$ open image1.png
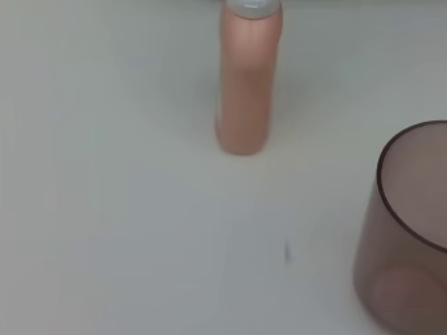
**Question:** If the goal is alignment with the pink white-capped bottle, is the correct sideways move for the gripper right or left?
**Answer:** right

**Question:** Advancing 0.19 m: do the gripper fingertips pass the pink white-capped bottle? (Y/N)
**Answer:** N.

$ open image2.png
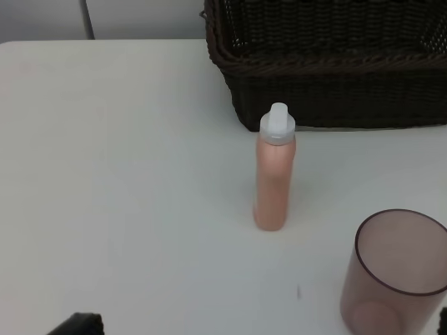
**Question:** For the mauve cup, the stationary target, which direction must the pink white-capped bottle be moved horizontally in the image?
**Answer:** right

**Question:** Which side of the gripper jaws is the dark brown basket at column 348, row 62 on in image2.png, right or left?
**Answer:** right

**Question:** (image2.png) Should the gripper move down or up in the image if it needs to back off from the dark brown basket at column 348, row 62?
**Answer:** down

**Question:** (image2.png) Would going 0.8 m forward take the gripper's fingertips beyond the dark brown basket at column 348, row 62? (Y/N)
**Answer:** Y.

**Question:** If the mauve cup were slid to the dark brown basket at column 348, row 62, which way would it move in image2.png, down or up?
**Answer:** up

